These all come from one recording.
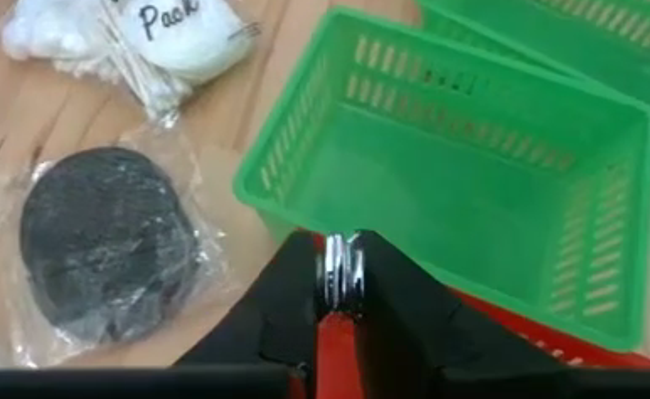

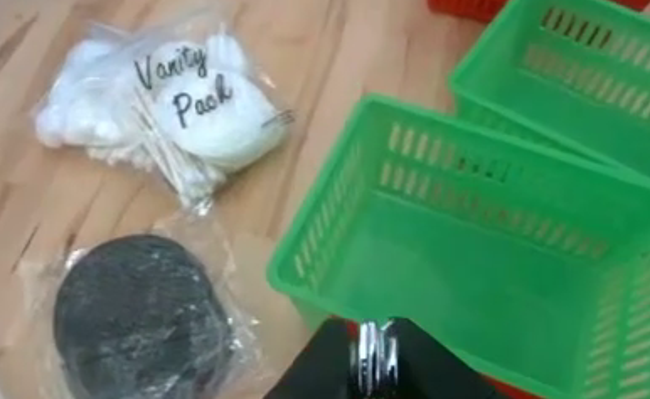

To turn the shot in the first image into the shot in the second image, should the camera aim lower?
no
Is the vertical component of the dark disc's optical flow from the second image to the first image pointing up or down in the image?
up
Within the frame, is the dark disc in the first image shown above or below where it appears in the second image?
above
